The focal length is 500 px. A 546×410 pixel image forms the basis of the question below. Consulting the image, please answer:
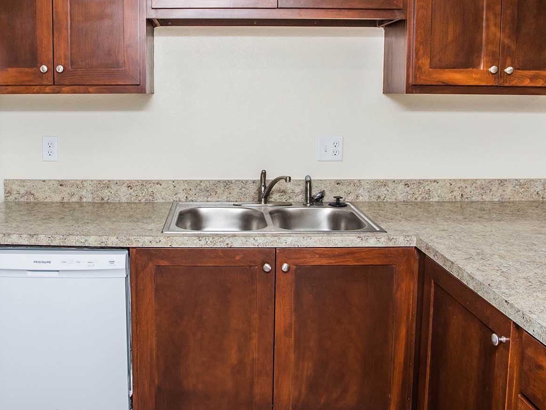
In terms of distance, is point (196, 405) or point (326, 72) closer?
point (196, 405)

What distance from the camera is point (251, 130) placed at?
2295 millimetres

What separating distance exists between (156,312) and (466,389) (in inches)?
39.2

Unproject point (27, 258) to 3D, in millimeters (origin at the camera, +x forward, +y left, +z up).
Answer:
(1690, 868, -187)

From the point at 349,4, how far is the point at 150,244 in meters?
1.18

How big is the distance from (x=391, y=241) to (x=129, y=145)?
1210 mm

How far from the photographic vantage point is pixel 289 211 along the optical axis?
2.25 m

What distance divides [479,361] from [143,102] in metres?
1.61

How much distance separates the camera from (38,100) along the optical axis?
2.15 metres

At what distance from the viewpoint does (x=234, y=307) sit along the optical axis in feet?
6.04

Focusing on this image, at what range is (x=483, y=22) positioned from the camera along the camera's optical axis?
2.02 meters

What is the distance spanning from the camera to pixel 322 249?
1.82 m

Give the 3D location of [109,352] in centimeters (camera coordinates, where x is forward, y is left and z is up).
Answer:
(180, 60, -52)

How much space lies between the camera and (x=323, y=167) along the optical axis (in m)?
2.37

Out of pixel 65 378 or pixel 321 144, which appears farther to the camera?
pixel 321 144

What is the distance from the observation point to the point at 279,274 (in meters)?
1.83

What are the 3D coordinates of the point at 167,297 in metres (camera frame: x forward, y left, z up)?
(1.80, 0.39, -0.33)

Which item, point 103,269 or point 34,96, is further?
point 34,96

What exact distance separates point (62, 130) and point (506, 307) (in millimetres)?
1848

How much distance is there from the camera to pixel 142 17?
1.85 meters

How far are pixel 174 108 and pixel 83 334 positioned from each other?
104 cm
